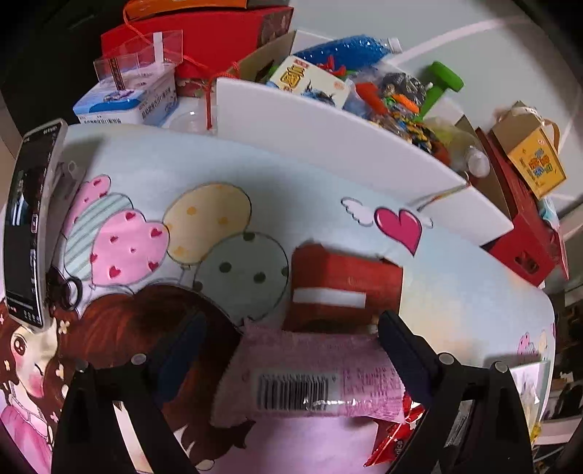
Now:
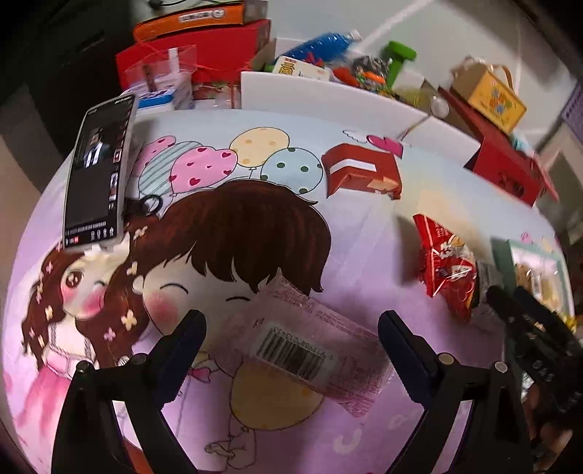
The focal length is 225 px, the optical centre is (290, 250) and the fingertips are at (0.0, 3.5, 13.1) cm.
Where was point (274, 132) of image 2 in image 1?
[233, 196]
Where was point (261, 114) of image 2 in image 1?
[232, 149]
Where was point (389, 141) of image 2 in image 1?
[405, 217]
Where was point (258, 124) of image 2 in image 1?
[217, 176]
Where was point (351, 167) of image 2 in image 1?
[324, 306]
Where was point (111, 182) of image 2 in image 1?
[31, 260]
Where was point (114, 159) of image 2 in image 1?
[32, 227]
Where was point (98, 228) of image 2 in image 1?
[27, 309]
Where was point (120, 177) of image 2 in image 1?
[37, 255]
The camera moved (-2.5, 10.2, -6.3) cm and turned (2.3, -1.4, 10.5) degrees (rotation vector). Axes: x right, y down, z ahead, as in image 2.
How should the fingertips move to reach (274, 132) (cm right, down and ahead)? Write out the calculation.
Match in image 1: (233, 196)
Lens distortion: too large to triangulate
Depth ≈ 21.8 cm
Right of the camera ≈ -1.7 cm
Down from the camera ≈ -12.8 cm
Offset = (right, down, depth) - fingertips = (-1.7, -12.8, 21.8) - (0.0, 3.5, 13.1) = (-1.7, -16.3, 8.7) cm
Would the fingertips close on that exact spot? no
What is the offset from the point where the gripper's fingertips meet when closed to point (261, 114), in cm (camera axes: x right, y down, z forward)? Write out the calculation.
Match in image 1: (232, 149)
Lens distortion: too large to triangulate
Depth ≈ 23.5 cm
Right of the camera ≈ -3.5 cm
Down from the camera ≈ -16.5 cm
Offset = (right, down, depth) - fingertips = (-3.5, -16.5, 23.5) - (0.0, 3.5, 13.1) = (-3.5, -20.0, 10.4) cm
Would the fingertips close on that exact spot? no
